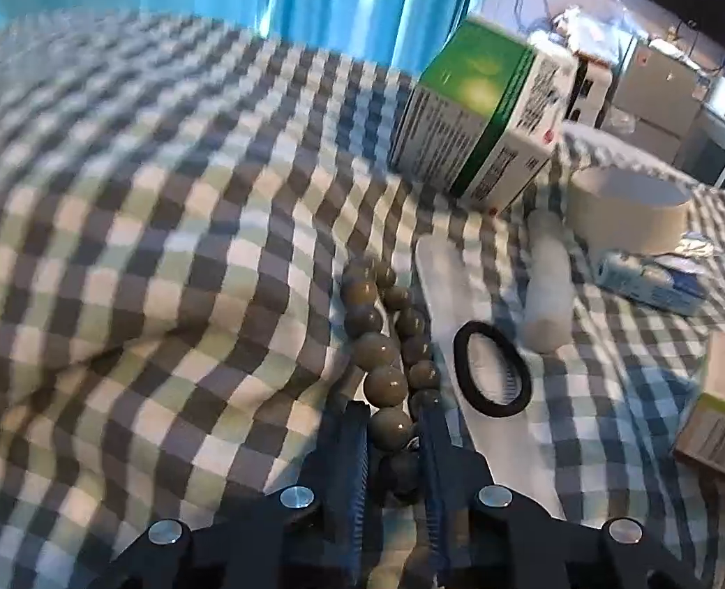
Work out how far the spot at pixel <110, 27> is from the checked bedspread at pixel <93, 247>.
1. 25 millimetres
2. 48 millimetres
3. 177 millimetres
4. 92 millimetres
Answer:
3
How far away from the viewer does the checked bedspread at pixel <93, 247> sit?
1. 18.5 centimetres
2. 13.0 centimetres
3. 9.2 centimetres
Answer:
3
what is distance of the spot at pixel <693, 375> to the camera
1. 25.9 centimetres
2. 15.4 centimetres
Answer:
2
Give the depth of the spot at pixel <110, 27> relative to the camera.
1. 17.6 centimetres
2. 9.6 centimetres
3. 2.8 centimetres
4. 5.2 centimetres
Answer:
1
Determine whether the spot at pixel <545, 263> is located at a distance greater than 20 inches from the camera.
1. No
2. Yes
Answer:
1
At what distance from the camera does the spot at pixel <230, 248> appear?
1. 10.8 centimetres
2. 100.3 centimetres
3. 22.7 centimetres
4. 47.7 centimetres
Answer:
1
